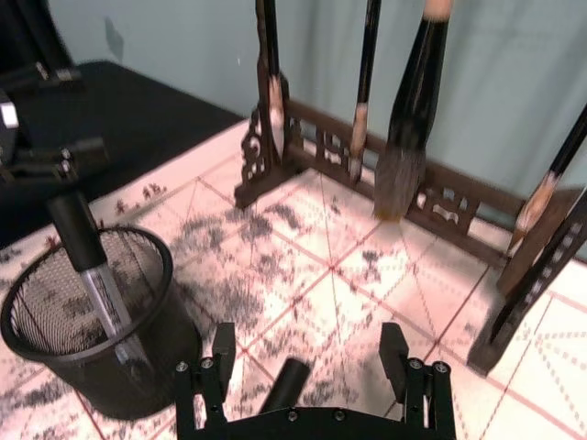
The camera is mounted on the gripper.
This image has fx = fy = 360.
1. What's the distance from my viewpoint to point (330, 287), in m? Round it. Format: JSON
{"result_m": 0.30}
2. What's the distance from my viewpoint to point (401, 134), in m? Round it. Format: JSON
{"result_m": 0.21}
3. What's the distance from my viewpoint to point (470, 194), in m? Round it. Format: JSON
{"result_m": 0.23}
4. What's the distance from my viewpoint to point (404, 106), in m? Round it. Format: JSON
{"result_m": 0.20}
5. What's the distance from my viewpoint to point (296, 38), in m? Round it. Format: JSON
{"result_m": 0.39}
6. What's the distance from my viewpoint to point (288, 75), in m? Round it. Format: JSON
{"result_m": 0.43}
7. Give me the range from the camera to point (194, 106). Report lengths in m. Round it. Format: JSON
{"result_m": 0.53}
8. I'm wondering how far point (288, 75) is from point (296, 38). Report lengths in m. Round it. Format: JSON
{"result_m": 0.05}
